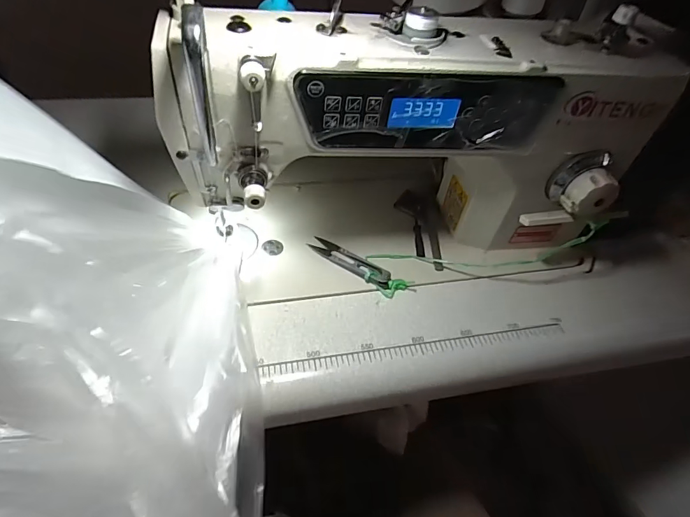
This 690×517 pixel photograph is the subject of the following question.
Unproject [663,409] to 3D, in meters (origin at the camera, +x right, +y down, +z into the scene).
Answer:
(0.519, 0.247, 0.686)

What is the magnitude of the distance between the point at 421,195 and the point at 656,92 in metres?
0.243

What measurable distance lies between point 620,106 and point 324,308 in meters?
0.315

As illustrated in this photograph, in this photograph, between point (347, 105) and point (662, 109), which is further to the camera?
point (662, 109)

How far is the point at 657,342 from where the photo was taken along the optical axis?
406 millimetres

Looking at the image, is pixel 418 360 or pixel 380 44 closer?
pixel 380 44

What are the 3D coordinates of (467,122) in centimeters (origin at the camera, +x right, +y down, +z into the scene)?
(10.0, -11.1, 34.2)

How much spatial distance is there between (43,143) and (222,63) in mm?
125

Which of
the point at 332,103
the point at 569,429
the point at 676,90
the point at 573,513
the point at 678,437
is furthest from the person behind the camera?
the point at 569,429

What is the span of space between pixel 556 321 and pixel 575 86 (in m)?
0.219

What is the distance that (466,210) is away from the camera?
455mm

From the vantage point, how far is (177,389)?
0.954 ft

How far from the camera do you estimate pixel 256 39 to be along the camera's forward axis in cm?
29.2

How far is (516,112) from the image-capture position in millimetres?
337

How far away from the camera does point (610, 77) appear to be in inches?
13.29

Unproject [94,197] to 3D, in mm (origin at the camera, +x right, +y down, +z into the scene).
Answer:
(-176, -43, 295)

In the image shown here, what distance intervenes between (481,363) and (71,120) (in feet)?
1.944

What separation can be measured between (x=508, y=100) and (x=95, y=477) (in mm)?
369

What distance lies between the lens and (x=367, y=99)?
0.314 m

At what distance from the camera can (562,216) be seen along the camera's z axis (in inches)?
16.34

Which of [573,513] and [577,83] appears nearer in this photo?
[577,83]

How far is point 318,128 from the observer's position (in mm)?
323

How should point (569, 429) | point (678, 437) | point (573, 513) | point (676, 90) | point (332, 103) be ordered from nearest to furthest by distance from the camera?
point (332, 103), point (676, 90), point (678, 437), point (573, 513), point (569, 429)
